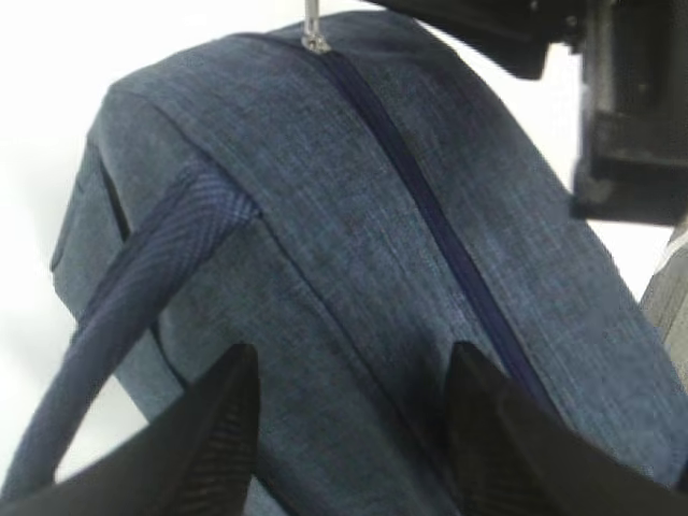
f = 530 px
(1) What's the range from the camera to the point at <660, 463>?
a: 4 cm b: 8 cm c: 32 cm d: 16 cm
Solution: d
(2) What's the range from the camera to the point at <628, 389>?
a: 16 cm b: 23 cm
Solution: a
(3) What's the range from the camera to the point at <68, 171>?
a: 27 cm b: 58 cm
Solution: a
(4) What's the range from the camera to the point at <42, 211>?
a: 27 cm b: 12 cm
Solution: a
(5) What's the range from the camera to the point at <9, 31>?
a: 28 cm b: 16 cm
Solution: a
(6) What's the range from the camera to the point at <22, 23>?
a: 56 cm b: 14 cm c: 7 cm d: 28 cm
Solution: d
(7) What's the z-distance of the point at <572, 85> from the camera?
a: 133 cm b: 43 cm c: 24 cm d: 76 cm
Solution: b
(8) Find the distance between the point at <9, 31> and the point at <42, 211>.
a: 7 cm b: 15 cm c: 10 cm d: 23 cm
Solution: c
